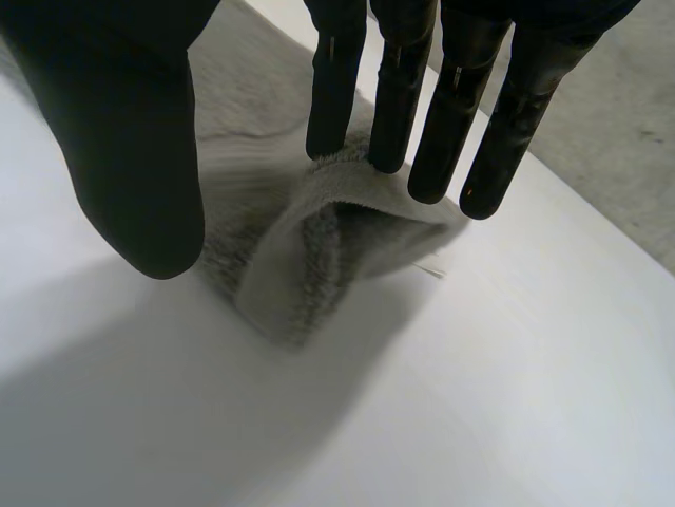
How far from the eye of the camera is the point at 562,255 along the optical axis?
1.473 feet

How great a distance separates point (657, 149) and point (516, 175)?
0.19 meters

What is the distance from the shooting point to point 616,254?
20.25 inches

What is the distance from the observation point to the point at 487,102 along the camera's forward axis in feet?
2.03

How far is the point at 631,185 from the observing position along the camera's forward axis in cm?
55.8

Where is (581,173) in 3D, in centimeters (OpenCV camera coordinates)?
(35.1, -10.8, 58.5)

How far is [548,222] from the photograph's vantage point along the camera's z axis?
487mm

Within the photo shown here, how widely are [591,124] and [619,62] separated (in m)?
0.08

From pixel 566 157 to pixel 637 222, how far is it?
12.9cm

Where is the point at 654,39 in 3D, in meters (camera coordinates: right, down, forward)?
(0.390, -0.256, 0.502)

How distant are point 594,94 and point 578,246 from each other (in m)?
0.22

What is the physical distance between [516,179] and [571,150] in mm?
130

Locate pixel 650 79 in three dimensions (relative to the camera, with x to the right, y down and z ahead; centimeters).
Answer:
(39.6, -21.3, 51.5)

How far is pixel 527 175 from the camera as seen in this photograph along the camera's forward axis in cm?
54.9

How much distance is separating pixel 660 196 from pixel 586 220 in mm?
105

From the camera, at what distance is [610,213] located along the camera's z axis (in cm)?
58.1

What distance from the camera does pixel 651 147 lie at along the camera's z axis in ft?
1.75

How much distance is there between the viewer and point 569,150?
0.58 meters
